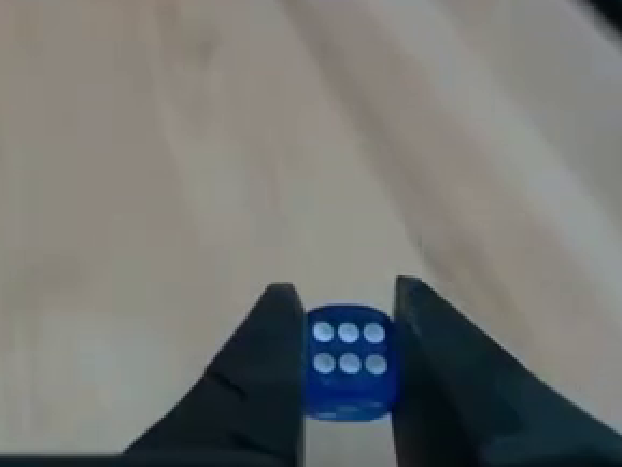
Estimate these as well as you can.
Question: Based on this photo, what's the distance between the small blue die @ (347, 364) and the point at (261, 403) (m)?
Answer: Approx. 0.024m

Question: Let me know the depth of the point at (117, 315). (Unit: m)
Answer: Approx. 0.148m

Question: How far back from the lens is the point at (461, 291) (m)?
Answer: Approx. 0.160m

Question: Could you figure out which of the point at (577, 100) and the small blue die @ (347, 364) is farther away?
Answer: The point at (577, 100)

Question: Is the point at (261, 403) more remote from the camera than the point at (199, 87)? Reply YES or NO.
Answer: NO

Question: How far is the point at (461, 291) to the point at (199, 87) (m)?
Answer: Approx. 0.094m

